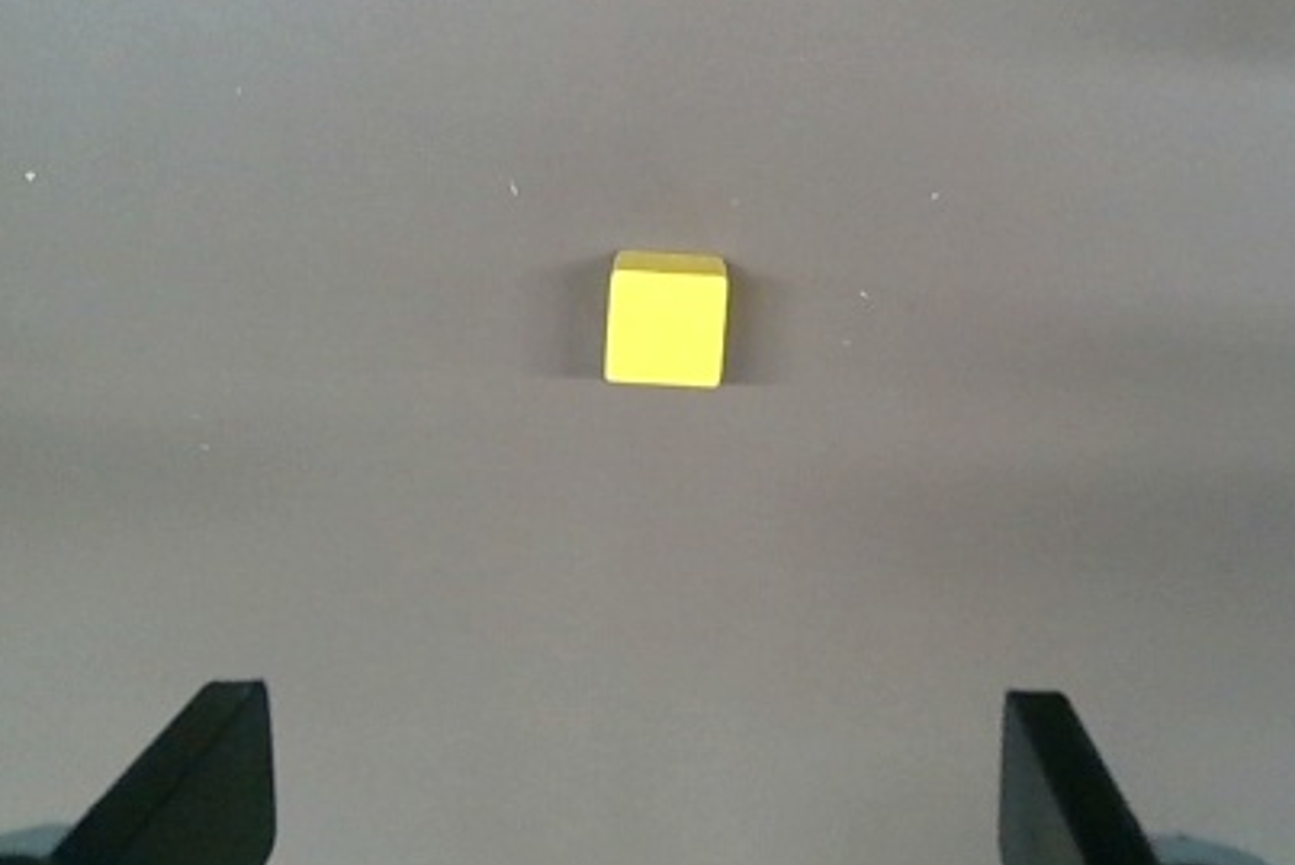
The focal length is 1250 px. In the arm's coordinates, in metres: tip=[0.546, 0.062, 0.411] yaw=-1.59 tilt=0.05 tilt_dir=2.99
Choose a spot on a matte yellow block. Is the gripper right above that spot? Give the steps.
Matte yellow block: at (669, 297)
Where the gripper would land: (702, 262)
Offset right in the picture ≈ -0.014 m
Offset up in the picture ≈ -0.011 m
Picture right, in the arm's axes = (cos(yaw), sin(yaw)) = (cos(-1.59), sin(-1.59)) = (-0.019, -1.000)
Picture up, in the arm's axes = (-sin(yaw), cos(yaw)) = (1.000, -0.019)
Move = offset right × picture right + offset up × picture up = -0.014 × (-0.019, -1.000) + (-0.011) × (1.000, -0.019) = (-0.011, 0.014) m
New position = tip + move = (0.546, 0.062) + (-0.011, 0.014) = (0.535, 0.076) m
Length of the move = √((-0.011)² + 0.014²) = 0.018 m
Lined up (within 0.02 m)? 0.018 < 0.02, so yes
